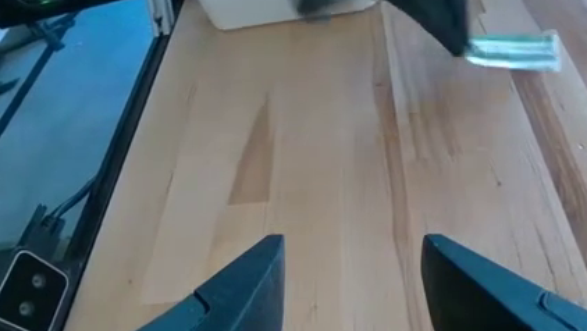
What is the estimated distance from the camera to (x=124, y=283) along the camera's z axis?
12.09 inches

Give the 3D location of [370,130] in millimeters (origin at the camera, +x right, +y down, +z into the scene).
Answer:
(58, -26, 334)

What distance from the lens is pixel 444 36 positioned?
324mm

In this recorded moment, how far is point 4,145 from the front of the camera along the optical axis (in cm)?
200.4

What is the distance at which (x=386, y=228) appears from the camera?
27.7cm

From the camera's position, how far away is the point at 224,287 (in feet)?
0.254

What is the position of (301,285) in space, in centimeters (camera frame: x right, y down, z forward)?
(0.5, 7.2, 26.9)

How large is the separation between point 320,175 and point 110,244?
0.161 metres

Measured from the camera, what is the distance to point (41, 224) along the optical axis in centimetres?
31.2

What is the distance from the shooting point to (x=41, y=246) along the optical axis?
0.991 feet

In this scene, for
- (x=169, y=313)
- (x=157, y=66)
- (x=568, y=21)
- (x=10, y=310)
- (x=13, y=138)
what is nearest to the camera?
(x=169, y=313)

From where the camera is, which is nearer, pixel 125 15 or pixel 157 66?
pixel 157 66

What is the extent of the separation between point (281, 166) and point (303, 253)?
0.253 ft

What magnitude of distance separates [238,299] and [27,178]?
2021 mm

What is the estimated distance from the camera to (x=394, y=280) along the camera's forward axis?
0.254 m

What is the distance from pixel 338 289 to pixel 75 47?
8.429ft

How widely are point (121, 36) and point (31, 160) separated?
0.839 metres

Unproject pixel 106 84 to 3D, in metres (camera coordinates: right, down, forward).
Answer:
(-0.852, -0.370, 2.115)

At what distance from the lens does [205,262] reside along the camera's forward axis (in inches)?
11.82

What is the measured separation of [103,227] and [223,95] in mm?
150

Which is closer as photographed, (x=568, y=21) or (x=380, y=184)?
(x=380, y=184)

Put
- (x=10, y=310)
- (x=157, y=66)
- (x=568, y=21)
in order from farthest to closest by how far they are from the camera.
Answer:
(x=157, y=66) > (x=568, y=21) > (x=10, y=310)

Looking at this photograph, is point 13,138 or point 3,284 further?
point 13,138
